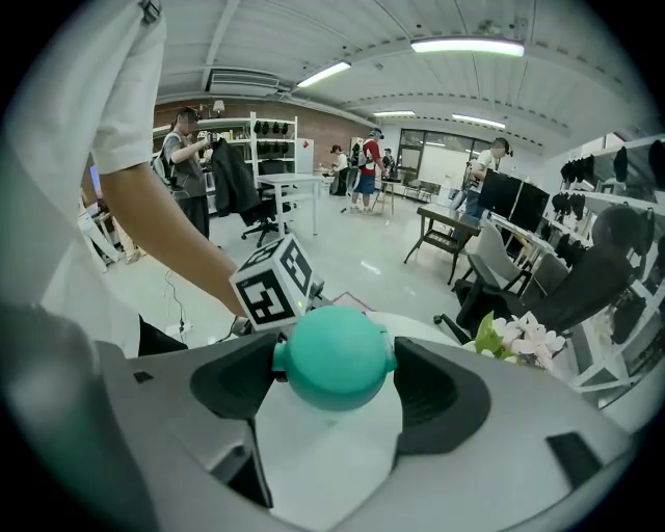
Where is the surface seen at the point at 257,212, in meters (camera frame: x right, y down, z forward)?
(-0.935, -0.591, 1.786)

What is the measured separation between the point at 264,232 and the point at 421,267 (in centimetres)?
205.4

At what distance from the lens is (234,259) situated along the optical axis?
65.80 inches

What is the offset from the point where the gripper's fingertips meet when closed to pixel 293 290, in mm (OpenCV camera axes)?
(-30, -25, 36)

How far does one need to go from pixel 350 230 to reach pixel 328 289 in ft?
4.49

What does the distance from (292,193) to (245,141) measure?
7.213 feet

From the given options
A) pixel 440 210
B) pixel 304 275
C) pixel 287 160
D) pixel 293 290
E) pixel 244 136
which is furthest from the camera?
pixel 287 160

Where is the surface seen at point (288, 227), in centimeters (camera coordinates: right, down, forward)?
(-72.3, -54.0, 245.2)

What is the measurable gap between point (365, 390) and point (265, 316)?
112 millimetres

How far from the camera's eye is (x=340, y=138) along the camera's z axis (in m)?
4.56

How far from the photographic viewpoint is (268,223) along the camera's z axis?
6.918 feet

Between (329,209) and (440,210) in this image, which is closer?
(440,210)

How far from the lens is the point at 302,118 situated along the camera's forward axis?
11.490ft

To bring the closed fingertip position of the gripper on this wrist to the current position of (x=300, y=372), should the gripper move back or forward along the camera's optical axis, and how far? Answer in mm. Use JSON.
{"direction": "back", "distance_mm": 35}

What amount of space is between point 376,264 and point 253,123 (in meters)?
3.58

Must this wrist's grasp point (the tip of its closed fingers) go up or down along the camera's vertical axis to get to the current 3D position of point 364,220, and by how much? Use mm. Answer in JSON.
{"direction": "up", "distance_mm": 807}

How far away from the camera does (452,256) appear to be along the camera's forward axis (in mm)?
1995

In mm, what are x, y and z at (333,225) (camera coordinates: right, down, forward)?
(-7, -576, 2581)

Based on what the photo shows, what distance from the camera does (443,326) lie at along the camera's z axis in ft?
3.44

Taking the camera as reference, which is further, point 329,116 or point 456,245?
point 329,116

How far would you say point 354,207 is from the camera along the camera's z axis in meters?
3.48

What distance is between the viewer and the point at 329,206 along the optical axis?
3.56 meters

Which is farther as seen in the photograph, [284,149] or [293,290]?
[284,149]

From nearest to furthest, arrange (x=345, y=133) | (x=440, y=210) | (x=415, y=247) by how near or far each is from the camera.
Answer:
(x=440, y=210) → (x=415, y=247) → (x=345, y=133)

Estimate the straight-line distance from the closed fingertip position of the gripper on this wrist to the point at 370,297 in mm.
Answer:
1280

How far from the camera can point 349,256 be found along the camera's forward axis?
184.1 centimetres

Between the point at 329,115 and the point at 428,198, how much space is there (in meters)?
4.27
